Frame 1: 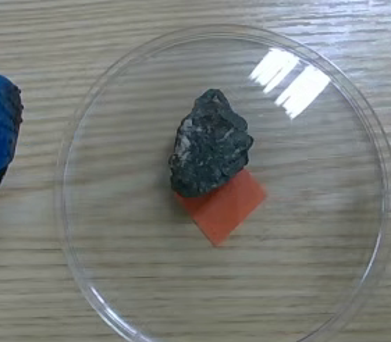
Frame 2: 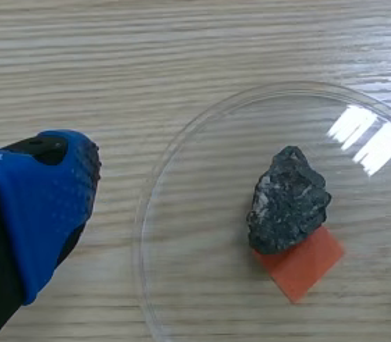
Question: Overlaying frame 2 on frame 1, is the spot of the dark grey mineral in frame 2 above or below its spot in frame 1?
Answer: below

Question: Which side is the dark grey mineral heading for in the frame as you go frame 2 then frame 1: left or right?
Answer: left

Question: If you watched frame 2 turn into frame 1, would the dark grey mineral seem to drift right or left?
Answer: left

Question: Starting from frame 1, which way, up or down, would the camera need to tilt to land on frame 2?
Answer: up

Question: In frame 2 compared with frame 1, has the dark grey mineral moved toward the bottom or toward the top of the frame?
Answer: toward the bottom

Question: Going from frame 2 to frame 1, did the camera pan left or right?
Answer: right

